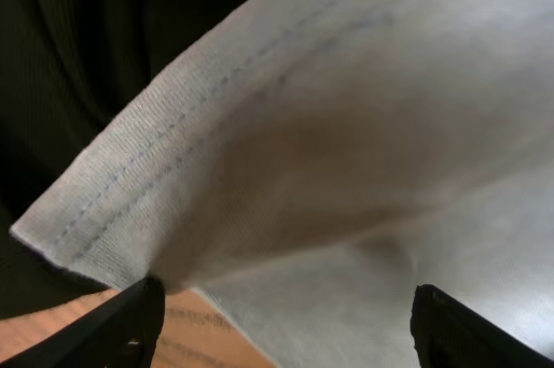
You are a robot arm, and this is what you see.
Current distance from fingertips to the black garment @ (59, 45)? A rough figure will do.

around 82 millimeters

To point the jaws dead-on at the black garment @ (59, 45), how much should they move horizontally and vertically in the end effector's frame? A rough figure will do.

51 millimeters to the left / 64 millimeters up

